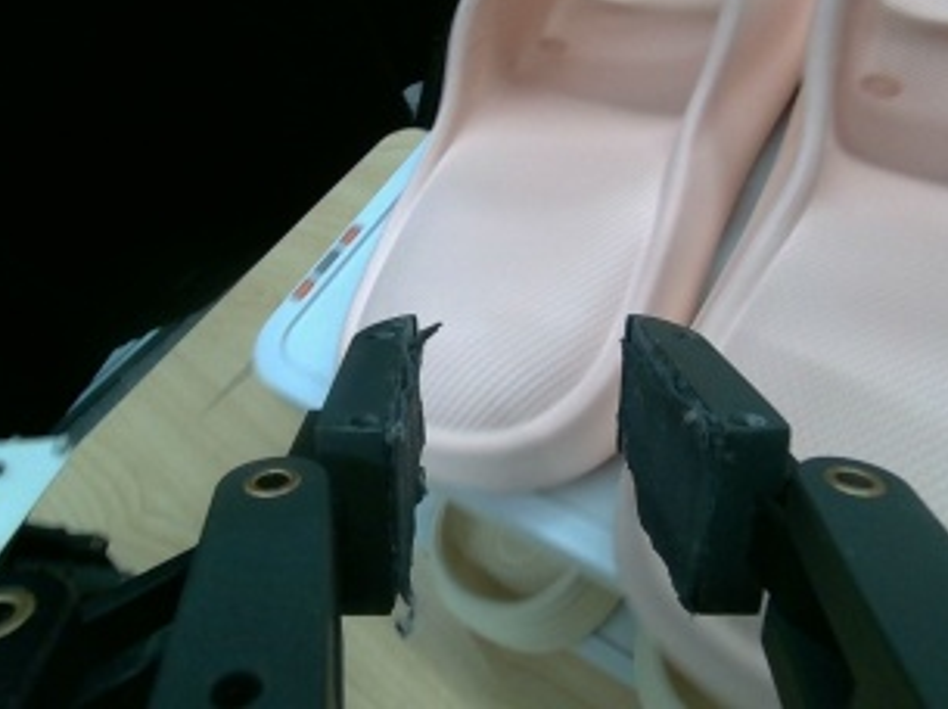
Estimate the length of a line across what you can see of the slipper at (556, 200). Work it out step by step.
Actual size ~ 9.4 cm
Endpoints: (425, 153), (709, 255)
Size in pixels = sqrt((709 - 425)**2 + (255 - 153)**2) = 302 px
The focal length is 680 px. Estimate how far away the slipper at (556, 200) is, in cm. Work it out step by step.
Depth = focal length * actual size / size in pixels = 680 * 9.4 / 302 = 21.2 cm
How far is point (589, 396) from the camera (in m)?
0.16
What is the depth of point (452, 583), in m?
0.27
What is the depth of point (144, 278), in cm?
128.7
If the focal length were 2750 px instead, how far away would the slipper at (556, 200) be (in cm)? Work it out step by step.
Depth = focal length * actual size / size in pixels = 2750 * 9.4 / 302 = 85.6 cm
